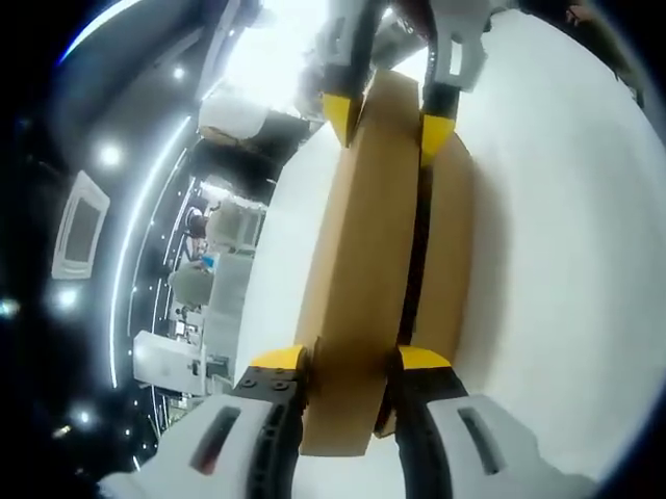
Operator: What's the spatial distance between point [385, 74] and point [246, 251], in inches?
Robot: 91.3 in
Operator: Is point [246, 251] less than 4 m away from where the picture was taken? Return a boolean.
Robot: true
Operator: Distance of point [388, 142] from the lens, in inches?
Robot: 5.0 in
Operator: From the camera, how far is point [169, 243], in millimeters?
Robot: 3437 mm
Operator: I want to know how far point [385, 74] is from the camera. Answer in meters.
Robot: 0.141 m
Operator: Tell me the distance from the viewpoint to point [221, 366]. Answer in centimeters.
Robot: 226.6 cm
